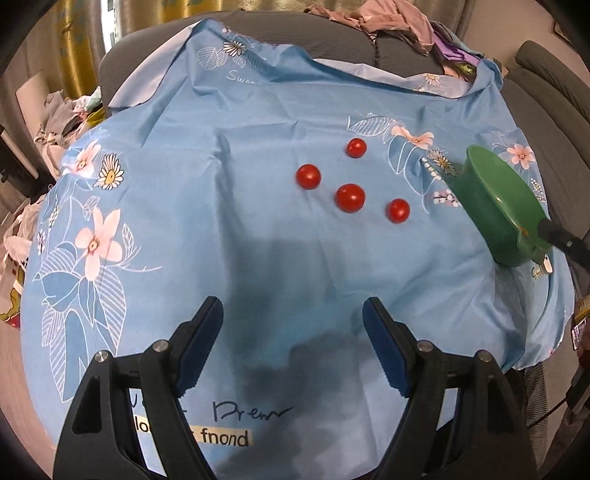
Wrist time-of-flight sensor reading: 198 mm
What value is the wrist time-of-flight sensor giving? 198 mm
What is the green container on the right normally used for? Holding or serving food
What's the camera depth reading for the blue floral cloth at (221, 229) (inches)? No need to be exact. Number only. 7
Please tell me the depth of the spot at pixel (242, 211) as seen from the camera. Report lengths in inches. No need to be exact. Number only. 9
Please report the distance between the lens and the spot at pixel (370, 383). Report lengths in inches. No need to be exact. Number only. 5
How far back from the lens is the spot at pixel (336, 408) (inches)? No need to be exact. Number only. 5
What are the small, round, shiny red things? Cherry tomatoes
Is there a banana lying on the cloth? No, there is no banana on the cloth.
